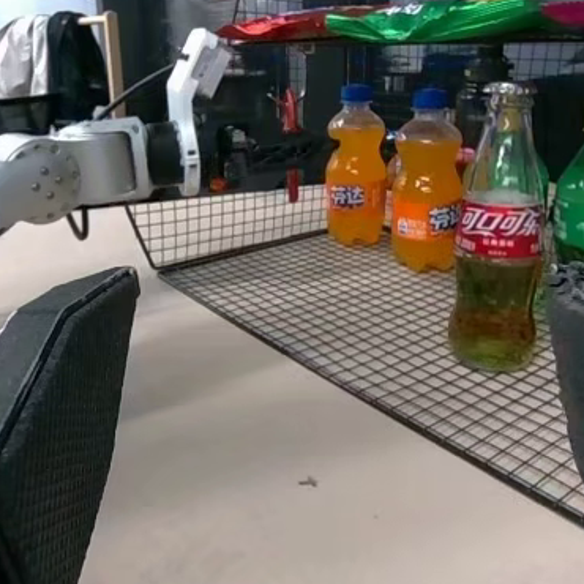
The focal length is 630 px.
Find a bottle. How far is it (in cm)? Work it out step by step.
Position in the image: (497, 245)
Edges: (489, 370), (513, 84)
Size in pixels = √((513 - 489)² + (370 - 84)²) = 287 px
Real size ≈ 17.5 cm
Depth = focal length × real size / size in pixels = 630 × 17.5 / 287 = 38.4 cm
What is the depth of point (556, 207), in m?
0.430
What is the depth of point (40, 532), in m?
0.065
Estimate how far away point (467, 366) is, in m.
0.406
